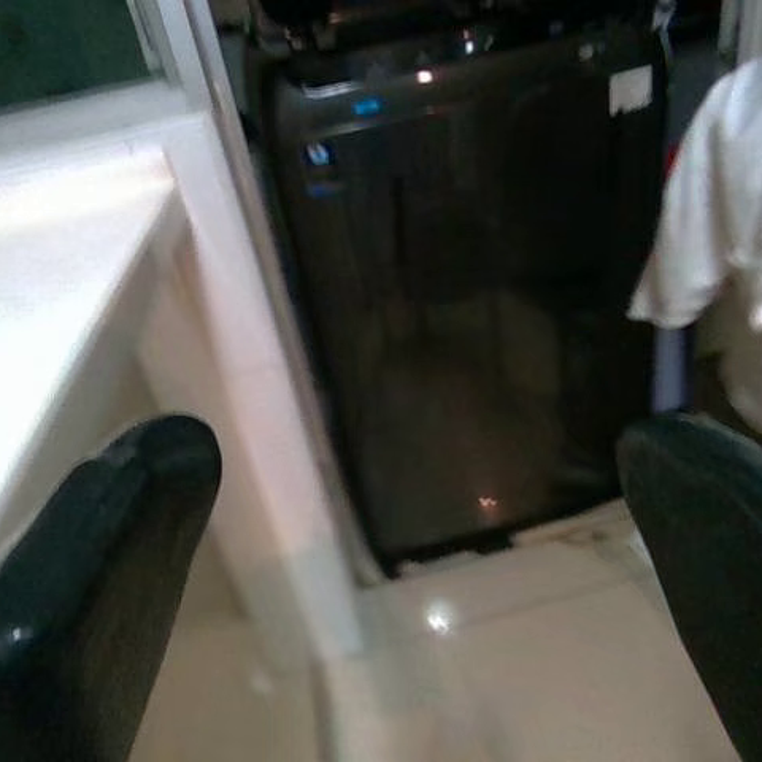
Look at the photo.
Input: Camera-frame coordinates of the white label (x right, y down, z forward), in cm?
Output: 32.7, -37.0, 80.9
